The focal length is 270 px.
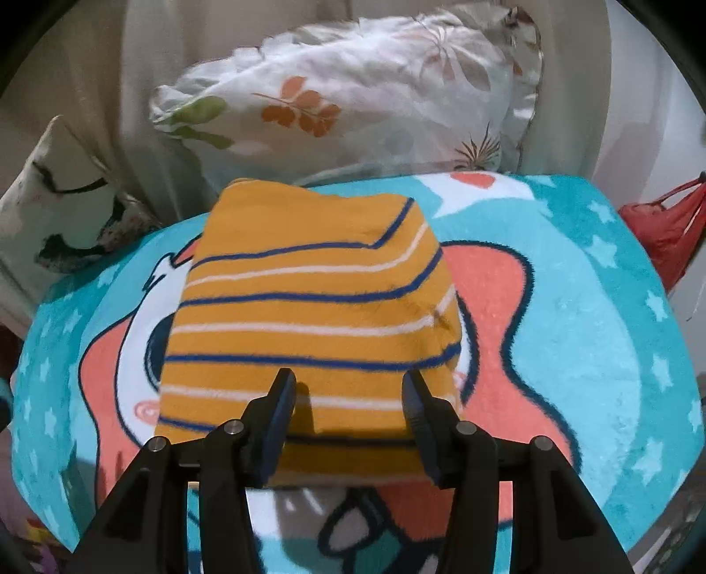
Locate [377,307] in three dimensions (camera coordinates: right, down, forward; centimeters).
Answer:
(1.7, 0.2, 15.5)

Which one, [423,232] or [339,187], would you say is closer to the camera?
[423,232]

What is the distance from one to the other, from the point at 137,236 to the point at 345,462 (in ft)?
1.502

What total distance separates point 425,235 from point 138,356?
29.6cm

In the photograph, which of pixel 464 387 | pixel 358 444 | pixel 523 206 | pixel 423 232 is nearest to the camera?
pixel 358 444

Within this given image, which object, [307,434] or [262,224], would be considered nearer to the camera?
[307,434]

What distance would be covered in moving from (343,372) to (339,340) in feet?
0.060

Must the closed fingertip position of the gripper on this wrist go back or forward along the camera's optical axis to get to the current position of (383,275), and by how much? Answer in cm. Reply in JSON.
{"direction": "forward", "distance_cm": 3.5}

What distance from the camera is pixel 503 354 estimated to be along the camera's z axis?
0.593 feet

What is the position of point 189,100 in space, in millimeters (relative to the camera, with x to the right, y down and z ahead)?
(-178, -226, 200)

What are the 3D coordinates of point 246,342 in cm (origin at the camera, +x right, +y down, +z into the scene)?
(-6.0, 2.3, 15.1)

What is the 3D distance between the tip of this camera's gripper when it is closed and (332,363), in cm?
1.8

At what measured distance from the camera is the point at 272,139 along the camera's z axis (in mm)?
257

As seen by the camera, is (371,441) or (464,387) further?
(464,387)

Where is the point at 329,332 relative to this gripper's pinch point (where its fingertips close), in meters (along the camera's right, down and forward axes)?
(-0.012, -0.020, 0.023)

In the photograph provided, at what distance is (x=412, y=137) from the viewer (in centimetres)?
26.7

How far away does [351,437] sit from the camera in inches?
4.99

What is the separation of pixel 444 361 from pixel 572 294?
0.579 feet

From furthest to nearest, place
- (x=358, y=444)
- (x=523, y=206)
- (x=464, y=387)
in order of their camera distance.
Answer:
1. (x=523, y=206)
2. (x=464, y=387)
3. (x=358, y=444)

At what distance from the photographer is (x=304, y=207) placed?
0.222 m

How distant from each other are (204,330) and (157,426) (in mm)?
76

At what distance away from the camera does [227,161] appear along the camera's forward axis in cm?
27.9

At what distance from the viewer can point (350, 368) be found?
0.142 m

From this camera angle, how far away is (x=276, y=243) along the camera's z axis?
0.196 metres

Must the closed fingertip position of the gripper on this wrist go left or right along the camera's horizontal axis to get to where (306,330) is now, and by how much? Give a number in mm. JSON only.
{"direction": "left", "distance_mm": 25}

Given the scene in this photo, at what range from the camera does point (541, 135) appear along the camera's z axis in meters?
0.258

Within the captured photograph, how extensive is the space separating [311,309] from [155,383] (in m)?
0.177
